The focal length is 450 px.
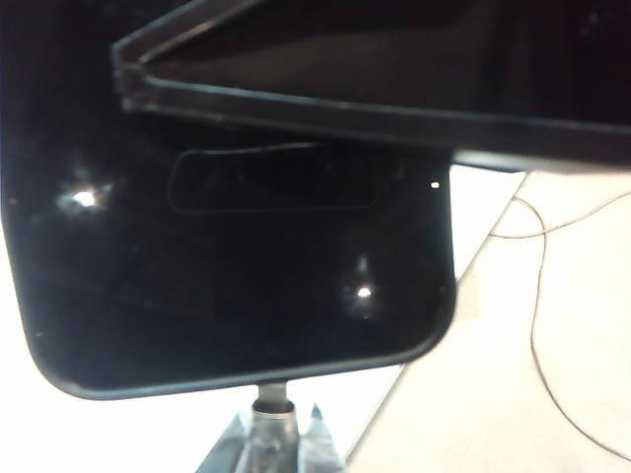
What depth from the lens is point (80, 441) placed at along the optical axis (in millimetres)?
295

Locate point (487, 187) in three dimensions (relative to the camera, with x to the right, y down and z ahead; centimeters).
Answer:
(15.8, -4.9, 43.5)

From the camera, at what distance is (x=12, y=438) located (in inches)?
11.68

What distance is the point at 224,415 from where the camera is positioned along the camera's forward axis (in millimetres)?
304

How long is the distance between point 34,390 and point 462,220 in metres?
0.37

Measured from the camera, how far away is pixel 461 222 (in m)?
0.41

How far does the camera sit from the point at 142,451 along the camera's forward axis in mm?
291

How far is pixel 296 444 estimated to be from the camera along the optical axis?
0.08 metres

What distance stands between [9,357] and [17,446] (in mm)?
69

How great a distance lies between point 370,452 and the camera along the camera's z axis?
1.00 m

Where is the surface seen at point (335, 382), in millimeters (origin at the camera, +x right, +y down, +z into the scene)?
(8, 103, 319)

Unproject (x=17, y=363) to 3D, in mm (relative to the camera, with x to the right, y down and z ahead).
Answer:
(-224, 92, 328)

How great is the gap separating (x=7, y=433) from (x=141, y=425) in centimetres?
9.0

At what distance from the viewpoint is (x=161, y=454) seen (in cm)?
29.0

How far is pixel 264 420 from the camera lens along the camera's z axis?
0.09 m
